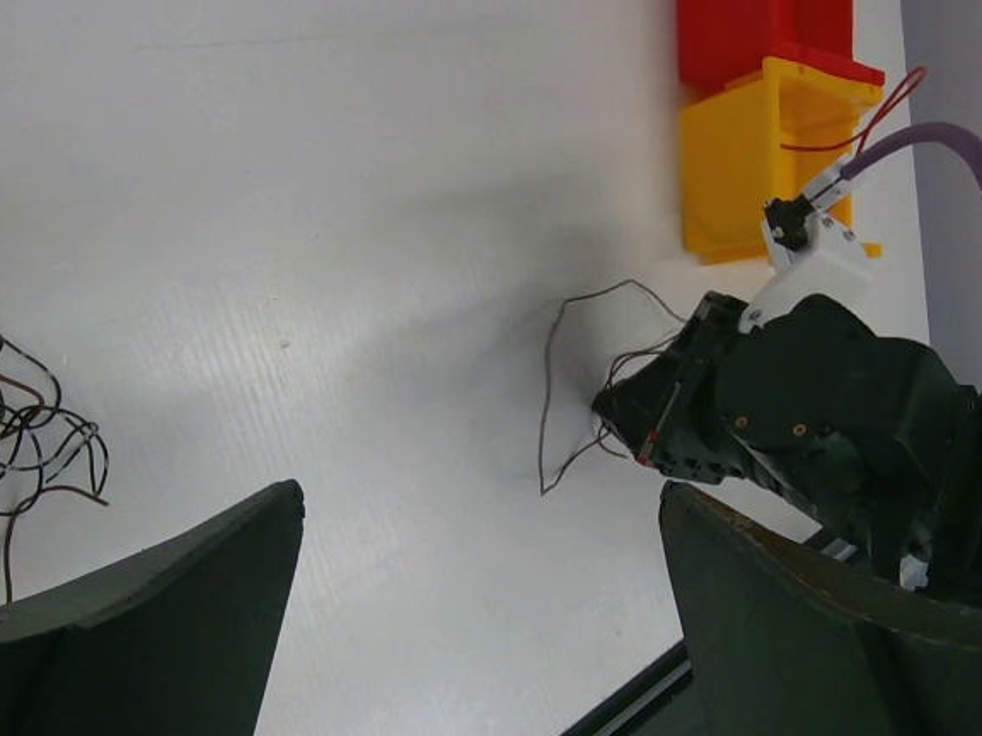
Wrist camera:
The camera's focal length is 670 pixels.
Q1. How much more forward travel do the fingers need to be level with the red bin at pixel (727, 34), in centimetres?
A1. 38.6 cm

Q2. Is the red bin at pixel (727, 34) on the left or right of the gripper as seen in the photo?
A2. Right

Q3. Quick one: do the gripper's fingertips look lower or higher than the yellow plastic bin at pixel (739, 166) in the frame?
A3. Lower

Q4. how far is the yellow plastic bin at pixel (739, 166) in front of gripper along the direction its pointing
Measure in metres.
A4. 0.322 m

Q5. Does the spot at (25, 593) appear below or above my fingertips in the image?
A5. Below

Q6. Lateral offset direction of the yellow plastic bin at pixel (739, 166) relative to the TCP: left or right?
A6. Right

